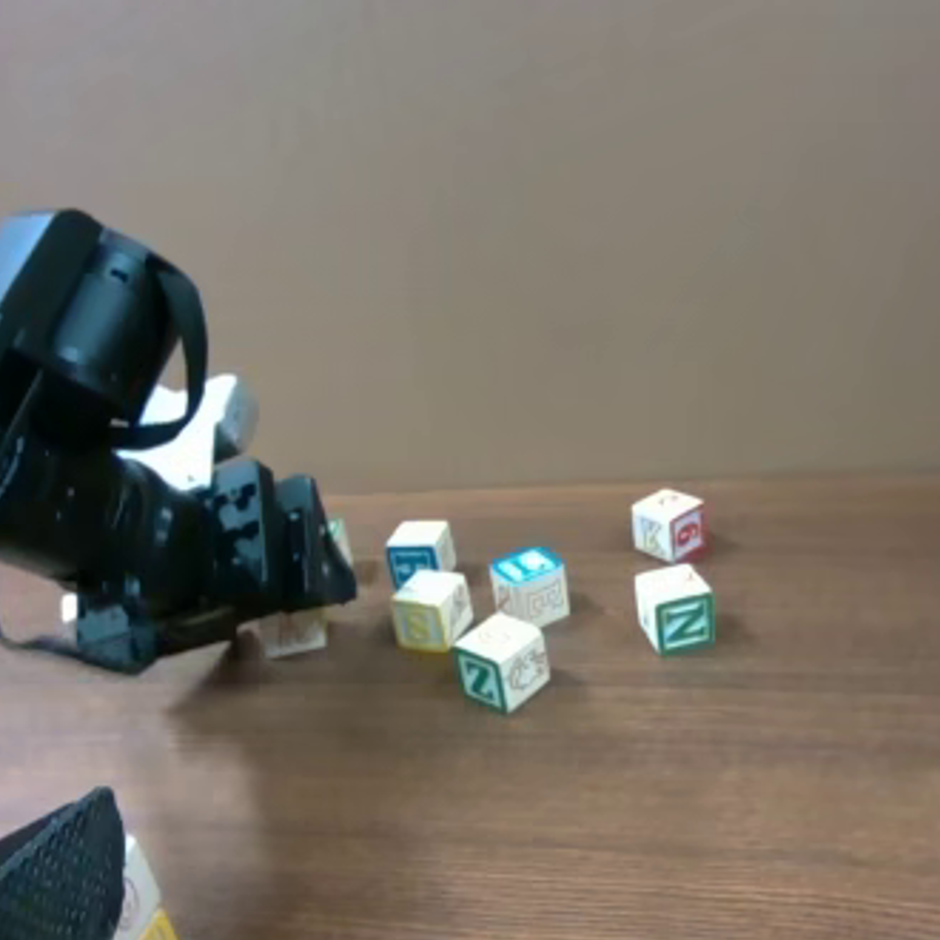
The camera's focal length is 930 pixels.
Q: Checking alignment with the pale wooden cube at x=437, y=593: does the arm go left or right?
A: Going by the photo, left.
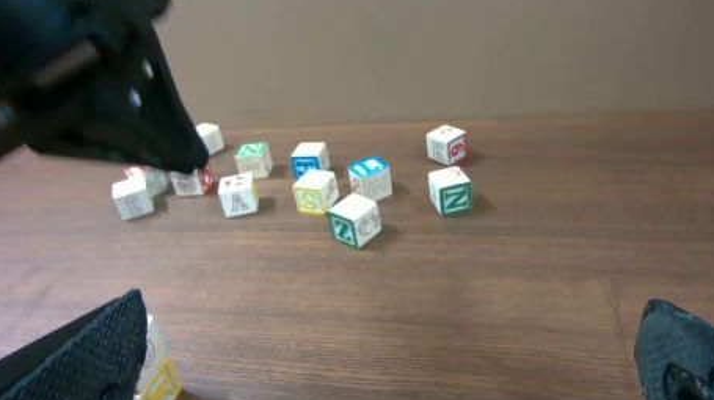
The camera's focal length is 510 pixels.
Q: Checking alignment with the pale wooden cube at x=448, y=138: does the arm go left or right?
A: Going by the photo, right.
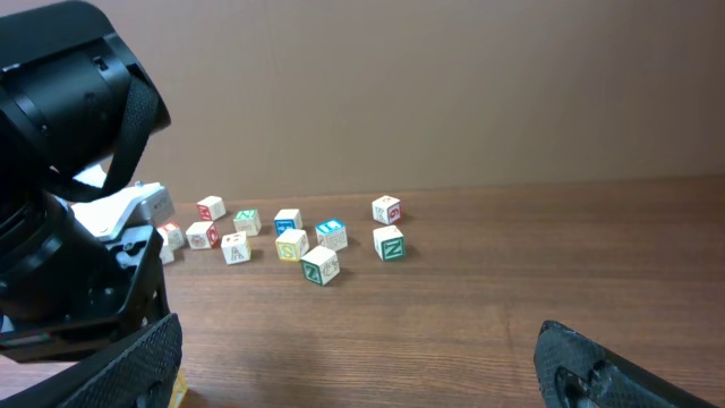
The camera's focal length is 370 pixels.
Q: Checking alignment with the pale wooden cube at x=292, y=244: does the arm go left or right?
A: Going by the photo, left.
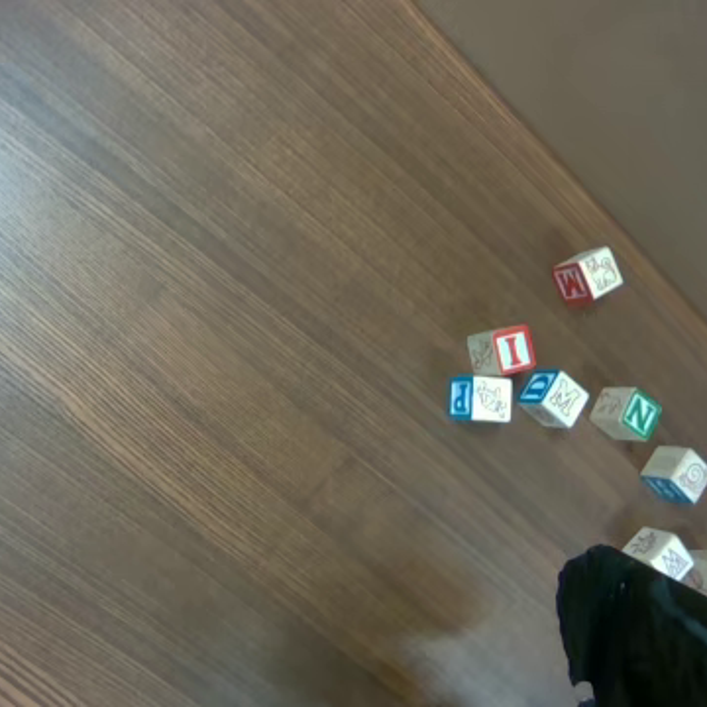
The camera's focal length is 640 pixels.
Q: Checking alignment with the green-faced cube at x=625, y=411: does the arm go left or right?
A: Going by the photo, right.
